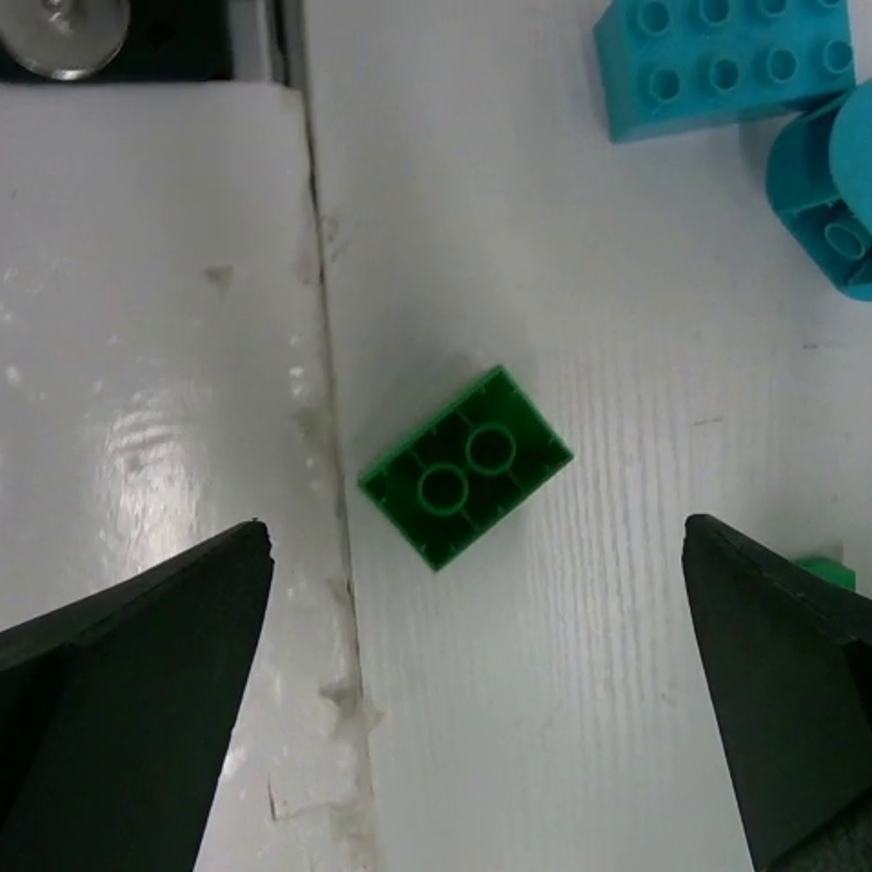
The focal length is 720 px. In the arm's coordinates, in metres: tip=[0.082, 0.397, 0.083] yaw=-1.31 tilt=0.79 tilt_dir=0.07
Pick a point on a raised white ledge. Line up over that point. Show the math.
Raised white ledge: at (117, 362)
Going straight down, the gripper lands at: (453, 500)
Gap right in the picture ≈ -0.084 m
Gap up in the picture ≈ 0.037 m
Picture right, in the arm's axes = (cos(yaw), sin(yaw)) = (cos(-1.31), sin(-1.31)) = (0.258, -0.966)
Picture up, in the arm's axes = (-sin(yaw), cos(yaw)) = (0.966, 0.258)
Move = gap right × picture right + gap up × picture up = -0.084 × (0.258, -0.966) + 0.037 × (0.966, 0.258) = (0.014, 0.091) m
Goal = tip + move = (0.082, 0.397) + (0.014, 0.091) = (0.096, 0.488) m
Length of the move = √(0.014² + 0.091²) = 0.092 m
Lined up before moving (within 0.02 m)? 0.092 ≥ 0.02, so no
